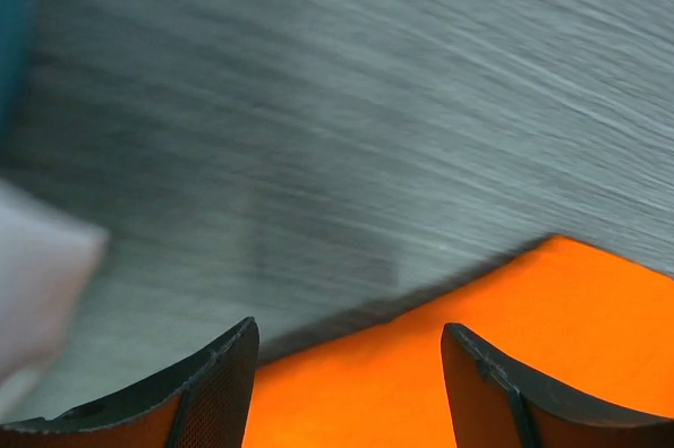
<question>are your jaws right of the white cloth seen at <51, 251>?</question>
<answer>yes</answer>
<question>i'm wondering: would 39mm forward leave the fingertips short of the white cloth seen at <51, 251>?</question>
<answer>no</answer>
